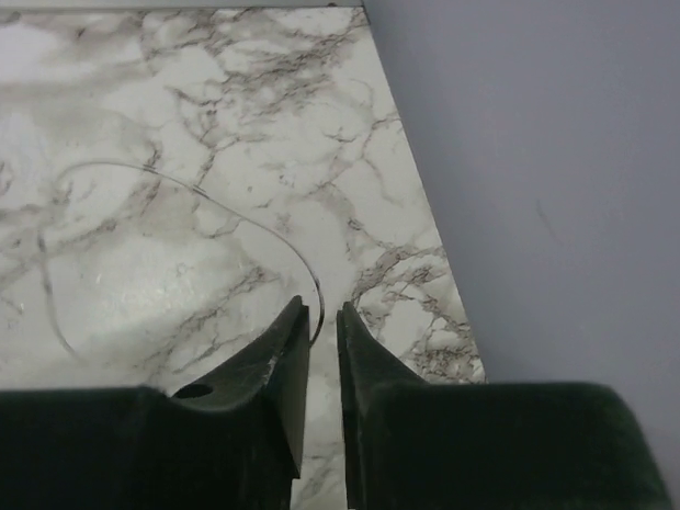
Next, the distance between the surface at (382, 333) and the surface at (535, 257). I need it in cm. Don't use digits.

Fifteen centimetres

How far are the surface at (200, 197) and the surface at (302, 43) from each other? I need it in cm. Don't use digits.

Sixteen centimetres

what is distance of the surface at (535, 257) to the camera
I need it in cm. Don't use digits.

Thirty-seven centimetres

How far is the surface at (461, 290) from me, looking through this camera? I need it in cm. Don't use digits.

Forty-three centimetres

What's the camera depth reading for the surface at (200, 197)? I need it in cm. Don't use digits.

Twenty-eight centimetres

